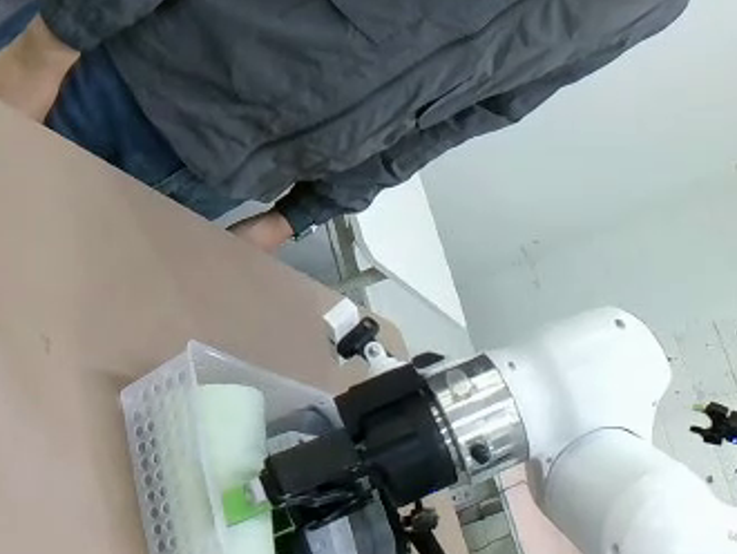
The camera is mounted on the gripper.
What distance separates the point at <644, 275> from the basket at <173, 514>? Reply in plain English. distance from the point at <644, 275> to the basket at <173, 514> is roughly 3.77 m
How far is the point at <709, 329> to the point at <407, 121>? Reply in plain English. Straight-line distance, the point at <709, 329> to the point at <407, 121>: 3.34 m.
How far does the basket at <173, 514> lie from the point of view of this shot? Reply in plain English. Relative to the camera, the basket at <173, 514> sits at a depth of 0.53 m.
